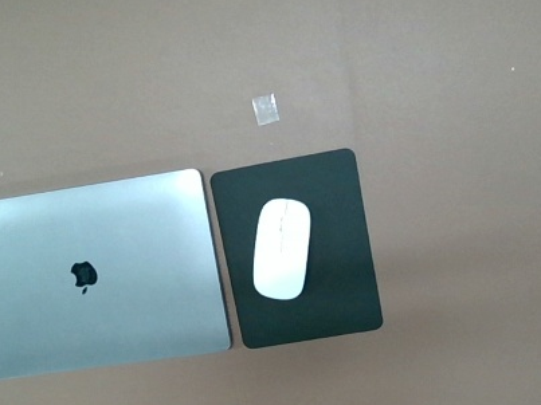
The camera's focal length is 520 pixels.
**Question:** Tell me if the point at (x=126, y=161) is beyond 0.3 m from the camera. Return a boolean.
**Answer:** True

